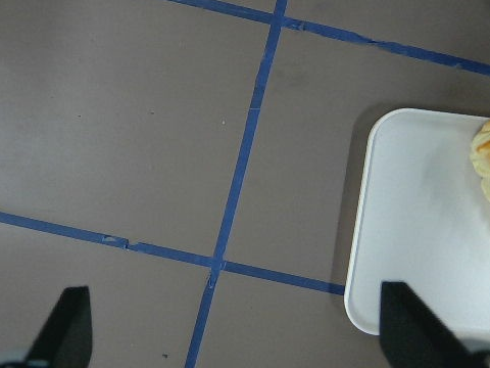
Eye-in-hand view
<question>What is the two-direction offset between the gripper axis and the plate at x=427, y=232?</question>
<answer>right by 210 millimetres, down by 81 millimetres</answer>
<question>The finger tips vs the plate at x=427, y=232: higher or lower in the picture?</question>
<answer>lower</answer>
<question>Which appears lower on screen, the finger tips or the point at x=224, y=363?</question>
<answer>the point at x=224, y=363</answer>
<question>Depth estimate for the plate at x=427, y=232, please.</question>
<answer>approx. 459 millimetres</answer>
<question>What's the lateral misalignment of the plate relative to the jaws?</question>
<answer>right by 210 millimetres</answer>
